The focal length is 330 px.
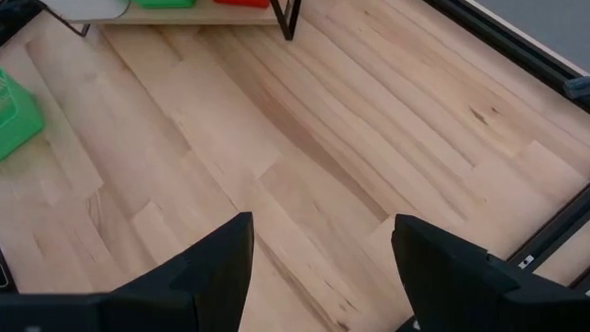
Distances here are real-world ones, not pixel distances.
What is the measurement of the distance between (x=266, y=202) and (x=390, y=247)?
0.16m

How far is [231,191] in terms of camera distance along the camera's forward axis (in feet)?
1.46

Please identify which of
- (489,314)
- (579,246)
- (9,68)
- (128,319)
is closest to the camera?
(128,319)

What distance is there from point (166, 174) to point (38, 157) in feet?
0.82

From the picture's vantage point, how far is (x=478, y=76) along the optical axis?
41.5 cm

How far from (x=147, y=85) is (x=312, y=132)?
0.29 m

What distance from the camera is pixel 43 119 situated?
1.850 ft

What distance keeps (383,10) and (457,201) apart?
0.29 meters

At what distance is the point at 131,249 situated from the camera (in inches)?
17.95

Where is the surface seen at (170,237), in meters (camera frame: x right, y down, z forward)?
(-0.171, 0.097, 0.448)

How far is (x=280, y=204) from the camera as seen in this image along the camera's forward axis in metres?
0.42

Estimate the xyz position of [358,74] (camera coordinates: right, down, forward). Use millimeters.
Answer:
(88, -125, 452)

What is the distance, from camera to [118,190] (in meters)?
0.49

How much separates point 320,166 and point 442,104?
0.17 m

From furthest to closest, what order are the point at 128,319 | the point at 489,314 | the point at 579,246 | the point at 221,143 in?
the point at 221,143 → the point at 579,246 → the point at 489,314 → the point at 128,319

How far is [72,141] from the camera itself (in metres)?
0.54

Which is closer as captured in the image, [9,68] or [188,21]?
[188,21]

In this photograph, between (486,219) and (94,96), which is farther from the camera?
(94,96)

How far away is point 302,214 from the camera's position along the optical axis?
41.4 cm

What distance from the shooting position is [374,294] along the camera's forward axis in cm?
37.0

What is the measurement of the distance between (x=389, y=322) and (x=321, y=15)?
0.43 m

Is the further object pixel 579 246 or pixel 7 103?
pixel 7 103

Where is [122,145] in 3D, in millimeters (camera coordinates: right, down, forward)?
(-268, -31, 510)
